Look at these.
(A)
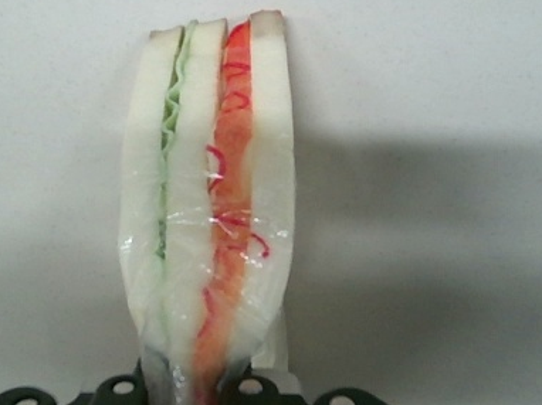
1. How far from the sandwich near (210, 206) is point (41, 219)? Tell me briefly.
Roughly 107 mm in a straight line.
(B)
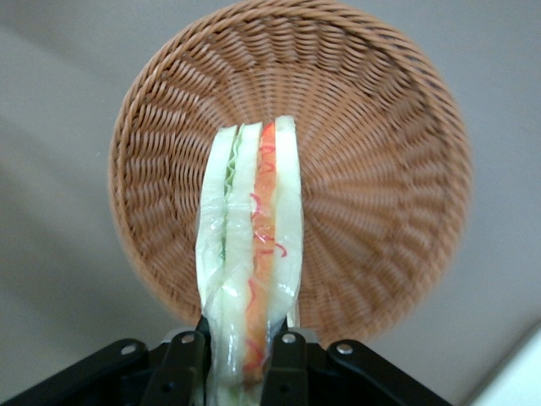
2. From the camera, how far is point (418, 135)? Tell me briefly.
The depth is 266 mm.
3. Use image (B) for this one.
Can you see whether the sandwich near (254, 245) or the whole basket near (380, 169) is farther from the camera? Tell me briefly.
I'd go with the whole basket.
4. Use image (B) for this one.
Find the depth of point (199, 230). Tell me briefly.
Around 145 mm.
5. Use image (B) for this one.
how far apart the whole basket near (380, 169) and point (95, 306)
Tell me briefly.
The distance is about 340 mm.
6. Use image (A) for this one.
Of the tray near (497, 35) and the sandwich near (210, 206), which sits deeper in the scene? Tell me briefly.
Farther: the tray
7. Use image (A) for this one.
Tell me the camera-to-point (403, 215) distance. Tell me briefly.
Point (403, 215) sits about 208 mm away.
